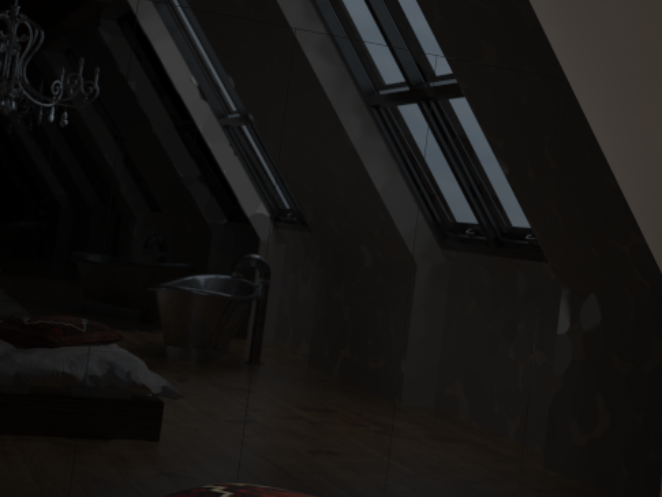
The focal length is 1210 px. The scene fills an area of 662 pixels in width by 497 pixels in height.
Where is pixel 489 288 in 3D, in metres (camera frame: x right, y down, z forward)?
(0.71, 0.18, 5.45)

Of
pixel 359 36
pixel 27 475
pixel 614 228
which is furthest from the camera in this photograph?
pixel 614 228

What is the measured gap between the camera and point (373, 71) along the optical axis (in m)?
5.19

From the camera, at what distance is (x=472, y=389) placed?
545 centimetres

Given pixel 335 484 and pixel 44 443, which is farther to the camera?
pixel 335 484

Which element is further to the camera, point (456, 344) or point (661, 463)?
point (661, 463)

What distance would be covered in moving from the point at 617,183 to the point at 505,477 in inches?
57.3

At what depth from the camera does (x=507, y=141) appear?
5.44 metres

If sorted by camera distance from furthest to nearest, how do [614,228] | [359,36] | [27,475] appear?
[614,228], [359,36], [27,475]

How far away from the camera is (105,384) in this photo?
4.88 metres

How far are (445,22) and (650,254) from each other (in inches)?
60.0

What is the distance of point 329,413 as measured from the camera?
5.21m

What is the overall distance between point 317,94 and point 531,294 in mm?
1366

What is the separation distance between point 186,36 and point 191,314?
1.12 m

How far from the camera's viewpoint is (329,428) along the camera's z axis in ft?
17.1

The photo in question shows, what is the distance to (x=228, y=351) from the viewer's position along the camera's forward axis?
504cm

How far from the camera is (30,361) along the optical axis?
15.7 ft

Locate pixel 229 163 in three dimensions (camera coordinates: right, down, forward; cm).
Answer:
(-41, -35, 500)

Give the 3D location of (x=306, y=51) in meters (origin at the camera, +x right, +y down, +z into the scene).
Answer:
(-0.10, -0.83, 5.08)

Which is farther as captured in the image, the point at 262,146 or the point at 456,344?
the point at 456,344

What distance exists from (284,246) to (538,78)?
1429mm

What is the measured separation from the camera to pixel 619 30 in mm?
4962

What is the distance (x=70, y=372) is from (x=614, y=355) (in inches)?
98.3
